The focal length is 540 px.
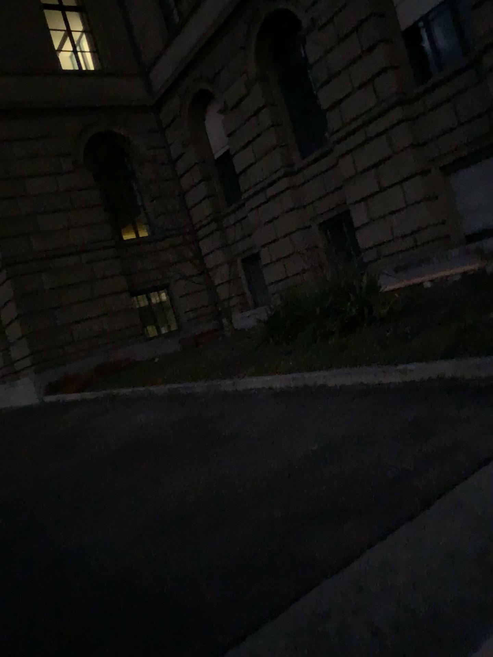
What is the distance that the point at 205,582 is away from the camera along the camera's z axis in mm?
1955

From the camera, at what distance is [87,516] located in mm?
3199

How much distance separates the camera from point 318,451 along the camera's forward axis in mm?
3139

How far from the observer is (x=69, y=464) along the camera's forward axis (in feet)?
15.7

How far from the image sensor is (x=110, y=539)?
270 centimetres

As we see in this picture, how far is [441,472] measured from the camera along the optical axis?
2.31 meters

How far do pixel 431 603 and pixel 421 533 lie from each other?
1.30 feet

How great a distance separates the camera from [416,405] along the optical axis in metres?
3.51

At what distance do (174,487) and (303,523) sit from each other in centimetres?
124

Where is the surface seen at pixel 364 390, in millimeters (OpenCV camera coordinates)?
(972, 560, 4430)

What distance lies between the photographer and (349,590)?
1.65 meters

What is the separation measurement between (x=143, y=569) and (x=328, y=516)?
788mm

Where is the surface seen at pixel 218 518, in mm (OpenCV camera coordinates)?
(-126, 926, 2555)

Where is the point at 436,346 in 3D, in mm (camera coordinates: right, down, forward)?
(1551, 203, 4410)

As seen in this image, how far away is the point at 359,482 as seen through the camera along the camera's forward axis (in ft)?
8.16
